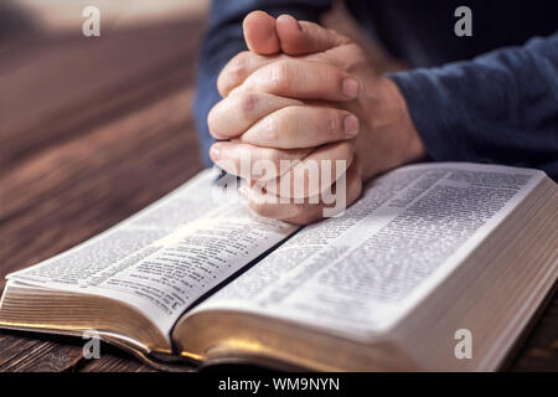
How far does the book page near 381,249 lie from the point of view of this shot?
38.3 cm
